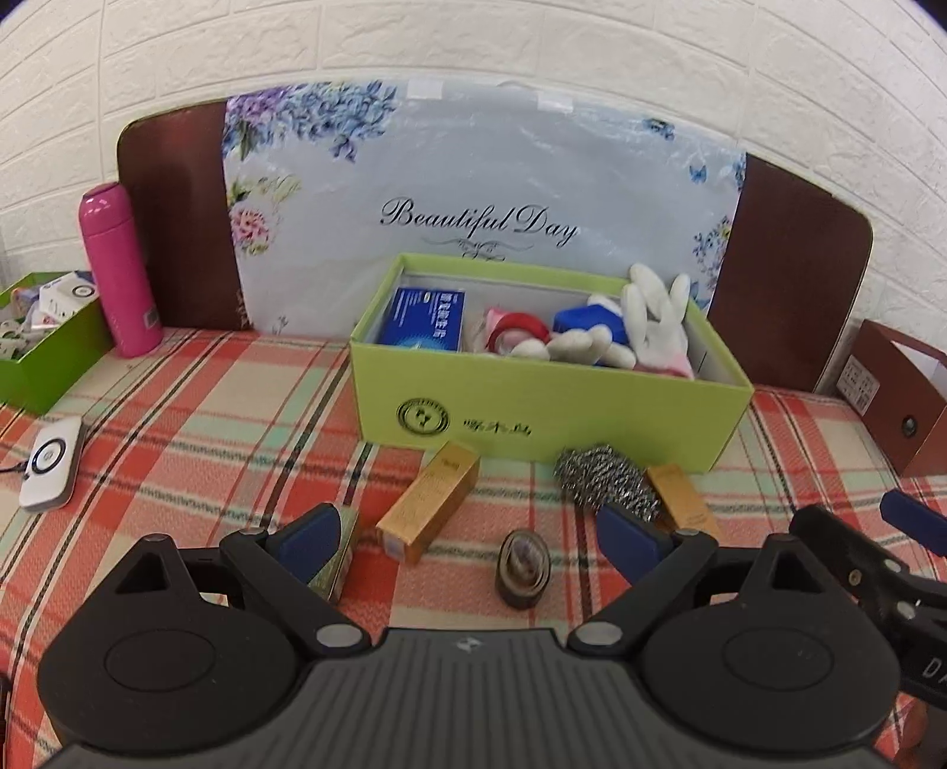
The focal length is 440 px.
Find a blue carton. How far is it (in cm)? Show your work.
Pixel: (425, 316)
Opposite edges: (389, 316), (461, 321)
Apparent size = √((461 - 389)² + (321 - 316)²) = 72 px
Real size ≈ 5.5 cm
Distance = focal length · real size / apparent size = 440 · 5.5 / 72 = 33.6 cm
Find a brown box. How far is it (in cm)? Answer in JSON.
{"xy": [409, 527], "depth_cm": 23.7}
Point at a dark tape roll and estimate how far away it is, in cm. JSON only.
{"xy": [524, 564], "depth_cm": 23.5}
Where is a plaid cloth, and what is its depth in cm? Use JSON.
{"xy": [215, 433], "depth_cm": 31.1}
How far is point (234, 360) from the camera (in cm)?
39.0
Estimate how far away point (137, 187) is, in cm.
34.1
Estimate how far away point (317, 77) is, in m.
0.30
